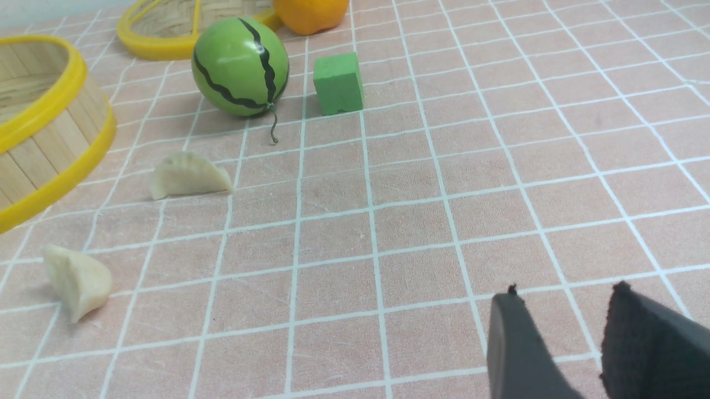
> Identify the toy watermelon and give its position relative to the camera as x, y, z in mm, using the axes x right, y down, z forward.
(-96, -116, 386)
